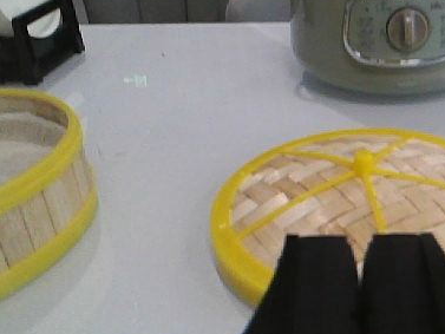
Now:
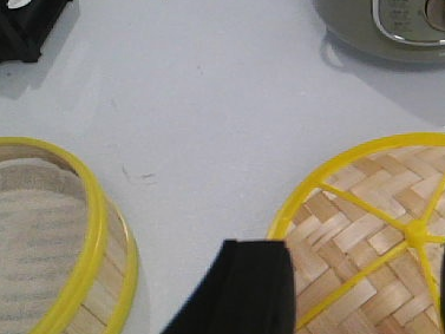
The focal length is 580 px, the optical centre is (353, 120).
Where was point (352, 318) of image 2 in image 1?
[296, 223]
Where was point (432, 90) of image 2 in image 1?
[390, 114]
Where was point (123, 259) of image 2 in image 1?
[86, 188]
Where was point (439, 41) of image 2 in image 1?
[398, 62]
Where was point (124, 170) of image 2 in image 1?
[99, 151]
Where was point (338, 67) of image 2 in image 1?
[309, 100]
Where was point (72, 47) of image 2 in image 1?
[72, 79]
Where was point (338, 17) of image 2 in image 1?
[313, 47]
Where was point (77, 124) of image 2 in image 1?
hidden
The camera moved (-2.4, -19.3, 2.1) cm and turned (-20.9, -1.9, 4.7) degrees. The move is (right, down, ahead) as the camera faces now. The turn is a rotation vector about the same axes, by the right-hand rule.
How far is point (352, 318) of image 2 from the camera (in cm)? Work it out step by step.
Same point in image 1: (296, 223)
Lens distortion: small
Without the rotation = (296, 223) rotated by (20.9, 1.9, -4.7) degrees = (315, 13)
Disparity in y = 13 - 318 = -305 px
Pixels from centre = 13 - 120 = -107 px
Depth = (focal length × move down - pixels from centre × move ahead) / disparity = (580 × (-19.3) - (-107) × 2.1) / (-305) = (-11194 - (-224.7)) / (-305) = -10969.3 / (-305) = 36.0 cm
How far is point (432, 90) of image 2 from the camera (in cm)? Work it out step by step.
Same point in image 1: (390, 114)
Lens distortion: small
Without the rotation = (390, 114) rotated by (20.9, 1.9, -4.7) degrees = (403, -113)
Disparity in y = -113 - 90 = -203 px
Pixels from centre = -113 - 120 = -233 px
Depth = (focal length × move down - pixels from centre × move ahead) / disparity = (580 × (-19.3) - (-233) × 2.1) / (-203) = (-11194 - (-489.3)) / (-203) = -10704.7 / (-203) = 52.7 cm
